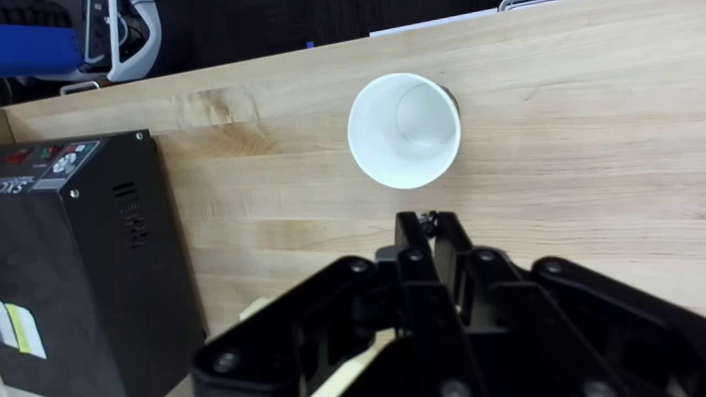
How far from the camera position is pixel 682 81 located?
0.32 metres

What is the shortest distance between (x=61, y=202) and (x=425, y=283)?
0.46 m

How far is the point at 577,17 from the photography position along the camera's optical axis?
33.4cm

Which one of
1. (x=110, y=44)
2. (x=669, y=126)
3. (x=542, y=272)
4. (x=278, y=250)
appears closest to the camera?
(x=542, y=272)

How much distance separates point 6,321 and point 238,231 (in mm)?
342

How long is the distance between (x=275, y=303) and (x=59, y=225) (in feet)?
1.48

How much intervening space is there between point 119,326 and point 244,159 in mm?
250

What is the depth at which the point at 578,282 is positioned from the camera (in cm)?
11.3

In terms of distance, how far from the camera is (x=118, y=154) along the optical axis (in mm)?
486

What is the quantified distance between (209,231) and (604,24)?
50.1 cm

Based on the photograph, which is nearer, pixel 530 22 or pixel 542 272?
pixel 542 272

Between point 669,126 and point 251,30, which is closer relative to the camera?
point 669,126

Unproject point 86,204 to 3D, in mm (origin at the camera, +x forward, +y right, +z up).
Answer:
(450, -298, -6)

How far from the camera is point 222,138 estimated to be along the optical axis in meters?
0.50

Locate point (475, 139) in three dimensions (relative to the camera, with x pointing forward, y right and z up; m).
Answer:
(0.393, 0.116, 0.059)

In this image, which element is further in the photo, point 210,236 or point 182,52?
point 182,52

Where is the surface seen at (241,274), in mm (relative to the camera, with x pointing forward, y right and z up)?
(563, -159, -104)

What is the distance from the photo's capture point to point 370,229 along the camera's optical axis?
1.530 ft

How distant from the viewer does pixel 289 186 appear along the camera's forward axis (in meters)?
0.49

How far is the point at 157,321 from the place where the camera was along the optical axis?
53.5 centimetres

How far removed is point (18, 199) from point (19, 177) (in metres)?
0.04

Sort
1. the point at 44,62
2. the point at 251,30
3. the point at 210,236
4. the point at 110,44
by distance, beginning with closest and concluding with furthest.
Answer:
the point at 210,236 < the point at 44,62 < the point at 110,44 < the point at 251,30

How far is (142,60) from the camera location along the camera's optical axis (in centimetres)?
130.4
